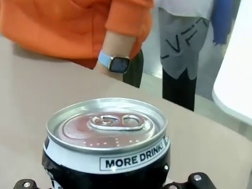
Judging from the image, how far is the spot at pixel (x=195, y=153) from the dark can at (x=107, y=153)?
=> About 207 mm
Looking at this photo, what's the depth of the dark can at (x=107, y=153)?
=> About 94 mm
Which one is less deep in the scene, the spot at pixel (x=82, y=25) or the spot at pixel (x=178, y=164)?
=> The spot at pixel (x=178, y=164)
